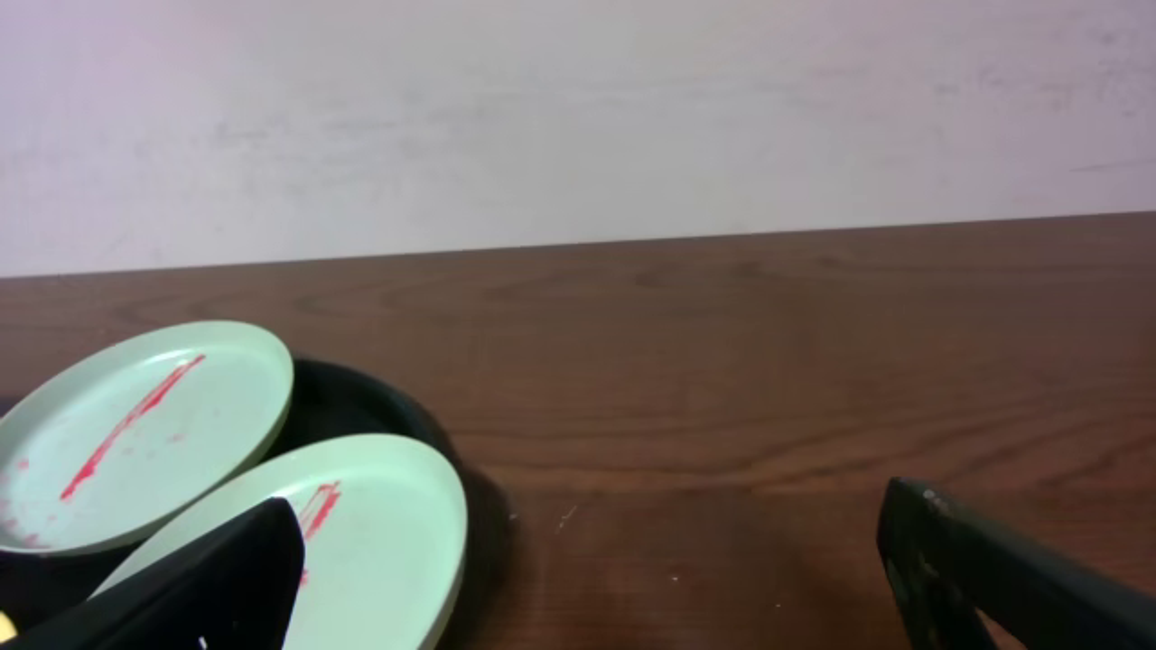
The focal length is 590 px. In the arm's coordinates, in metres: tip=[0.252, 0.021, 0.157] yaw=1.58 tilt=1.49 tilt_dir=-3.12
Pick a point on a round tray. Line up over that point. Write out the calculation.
Round tray: at (371, 401)
Where the gripper would land: below the image
Error right in the image ≈ -0.154 m
Error up in the image ≈ 0.250 m
Image right, in the arm's axes = (cos(yaw), sin(yaw)) = (cos(1.58), sin(1.58)) = (-0.009, 1.000)
Image up, in the arm's axes = (-sin(yaw), cos(yaw)) = (-1.000, -0.009)
Move = error right · image right + error up · image up = -0.154 · (-0.009, 1.000) + 0.250 · (-1.000, -0.009) = (-0.249, -0.156) m
New position = tip + move = (0.252, 0.021) + (-0.249, -0.156) = (0.003, -0.135) m
Length of the move = √((-0.249)² + (-0.156)²) = 0.294 m
Already lined up (within 0.02 m)? 0.294 ≥ 0.02, so no
